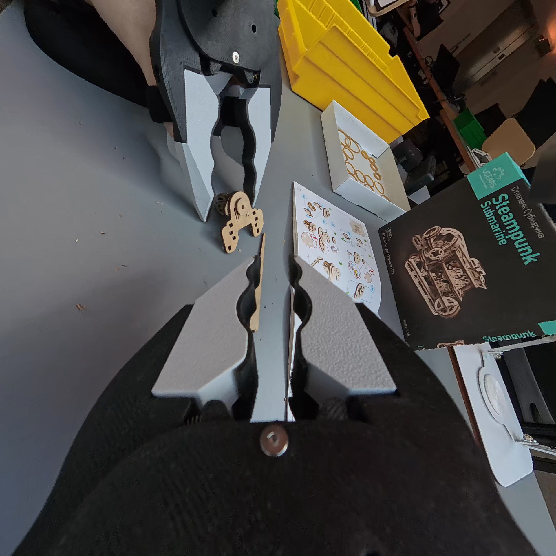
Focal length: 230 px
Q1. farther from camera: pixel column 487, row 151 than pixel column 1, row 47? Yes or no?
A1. Yes.

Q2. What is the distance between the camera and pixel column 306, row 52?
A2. 35.0 cm.

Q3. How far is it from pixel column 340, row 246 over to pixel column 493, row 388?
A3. 37.5 cm.

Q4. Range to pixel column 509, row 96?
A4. 429.1 cm.

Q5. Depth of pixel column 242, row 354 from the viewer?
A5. 7.3 cm.

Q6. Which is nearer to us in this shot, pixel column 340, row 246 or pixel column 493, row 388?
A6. Pixel column 340, row 246.

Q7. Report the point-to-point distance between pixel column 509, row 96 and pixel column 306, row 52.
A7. 650.2 cm.

